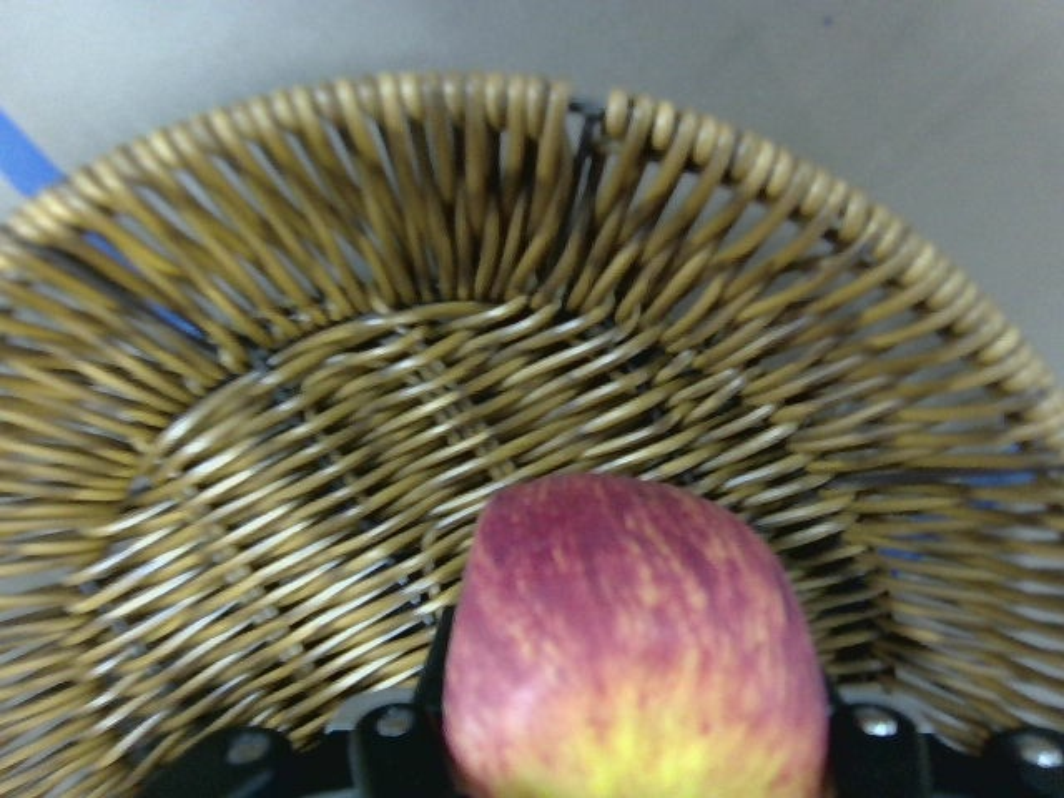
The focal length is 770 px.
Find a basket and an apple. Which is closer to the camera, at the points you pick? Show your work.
Basket: at (323, 315), depth ≈ 17.8 cm
Apple: at (634, 655), depth ≈ 11.3 cm
Depths: 11.3 < 17.8
Closer: apple
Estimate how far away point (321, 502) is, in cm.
18.3
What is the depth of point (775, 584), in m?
0.128
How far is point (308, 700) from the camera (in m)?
0.190
